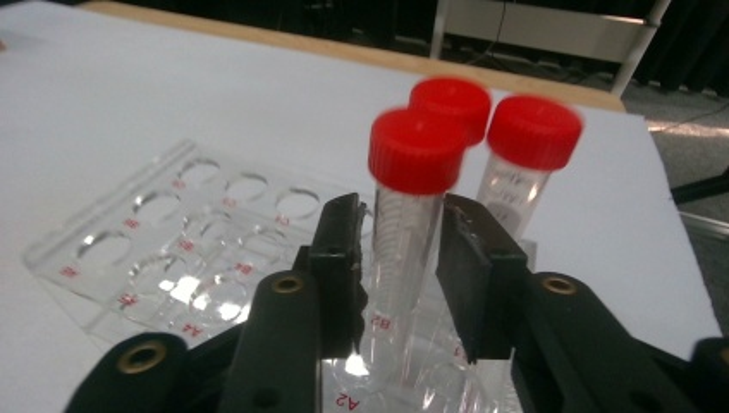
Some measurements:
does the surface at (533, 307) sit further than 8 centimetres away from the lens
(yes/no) no
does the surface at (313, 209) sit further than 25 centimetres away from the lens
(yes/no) no
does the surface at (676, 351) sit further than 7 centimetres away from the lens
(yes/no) yes
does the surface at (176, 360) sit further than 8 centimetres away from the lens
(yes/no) no
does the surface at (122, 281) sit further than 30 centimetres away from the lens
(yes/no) no
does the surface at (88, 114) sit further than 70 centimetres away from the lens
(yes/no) no
